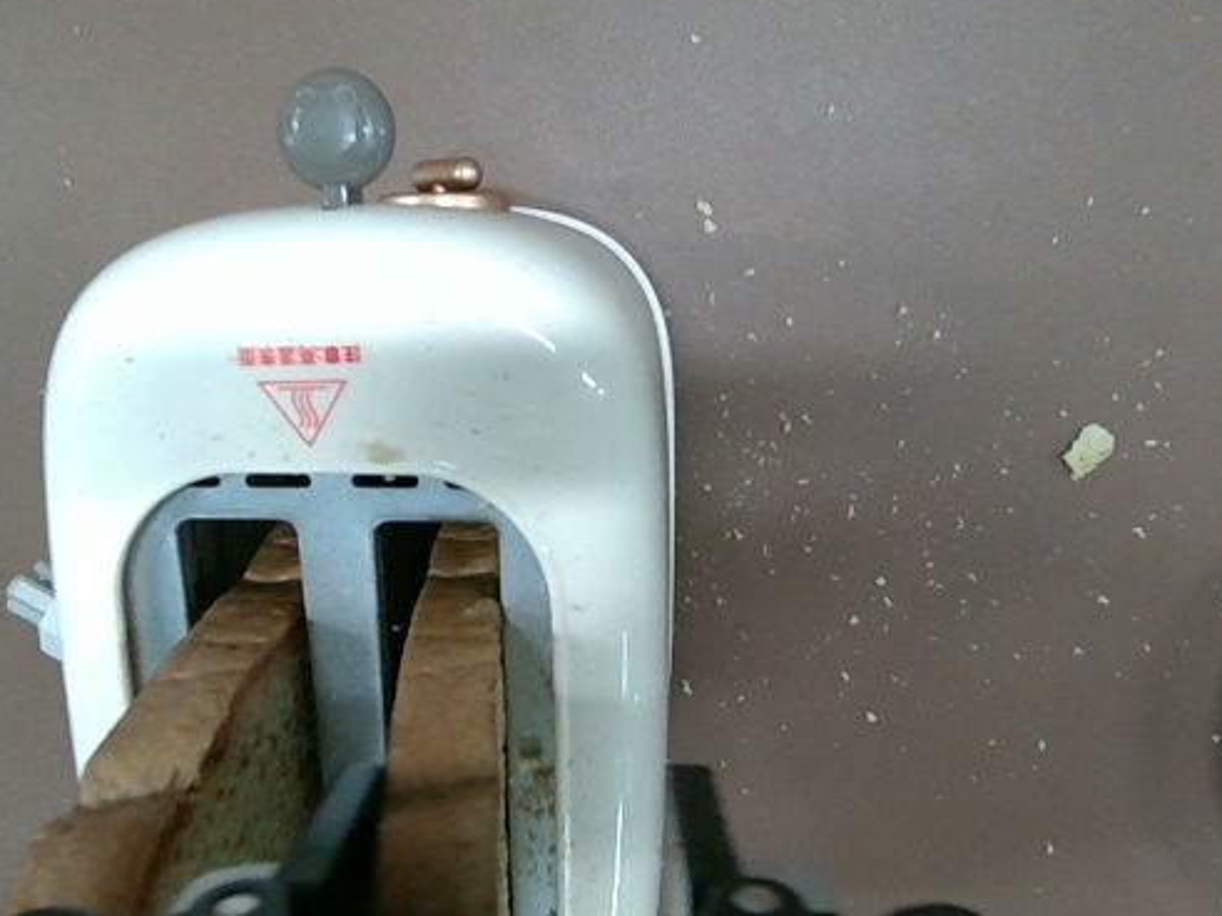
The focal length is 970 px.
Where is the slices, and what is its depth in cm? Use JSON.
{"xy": [446, 790], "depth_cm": 14.7}
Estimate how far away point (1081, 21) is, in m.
0.306
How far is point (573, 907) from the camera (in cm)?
20.3
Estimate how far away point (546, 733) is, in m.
0.198
